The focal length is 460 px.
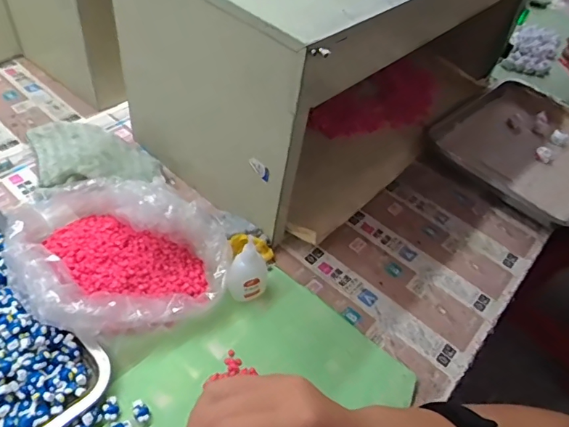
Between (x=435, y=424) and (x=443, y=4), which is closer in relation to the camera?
(x=435, y=424)

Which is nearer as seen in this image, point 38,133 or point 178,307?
point 178,307

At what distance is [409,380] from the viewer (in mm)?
469

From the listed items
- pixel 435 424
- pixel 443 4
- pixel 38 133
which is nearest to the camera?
pixel 435 424

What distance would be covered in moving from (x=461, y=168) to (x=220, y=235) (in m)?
0.36

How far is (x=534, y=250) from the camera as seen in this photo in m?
0.60

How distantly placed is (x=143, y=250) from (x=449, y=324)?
363 millimetres

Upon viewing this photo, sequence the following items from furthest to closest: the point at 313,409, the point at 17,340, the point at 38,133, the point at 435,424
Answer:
the point at 38,133 → the point at 17,340 → the point at 435,424 → the point at 313,409

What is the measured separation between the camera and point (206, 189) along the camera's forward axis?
611 mm

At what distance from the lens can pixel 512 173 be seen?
2.273ft

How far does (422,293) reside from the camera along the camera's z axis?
0.55m

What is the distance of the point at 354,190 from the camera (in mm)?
660

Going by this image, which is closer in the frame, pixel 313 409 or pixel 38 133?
pixel 313 409

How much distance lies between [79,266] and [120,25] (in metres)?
0.29

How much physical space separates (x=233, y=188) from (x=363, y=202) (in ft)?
0.62

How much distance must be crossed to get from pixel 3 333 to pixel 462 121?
699 mm

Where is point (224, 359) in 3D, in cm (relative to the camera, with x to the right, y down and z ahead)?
(-6.2, 15.2, 47.4)

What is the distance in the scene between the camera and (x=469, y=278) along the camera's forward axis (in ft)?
1.85

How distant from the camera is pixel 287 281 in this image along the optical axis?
0.54 m

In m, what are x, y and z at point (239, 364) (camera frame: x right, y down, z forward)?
(-0.047, 0.156, 0.471)

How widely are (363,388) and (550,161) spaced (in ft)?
1.57

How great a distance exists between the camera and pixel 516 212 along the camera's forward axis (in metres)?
0.63

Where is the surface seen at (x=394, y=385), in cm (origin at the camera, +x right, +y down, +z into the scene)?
(11.2, 17.6, 46.6)
